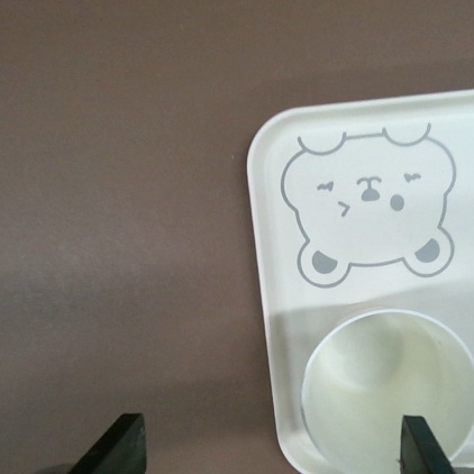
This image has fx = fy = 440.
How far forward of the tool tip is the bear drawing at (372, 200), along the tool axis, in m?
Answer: 0.104m
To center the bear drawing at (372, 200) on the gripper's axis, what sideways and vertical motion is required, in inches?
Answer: right 2.1in; up 3.8in
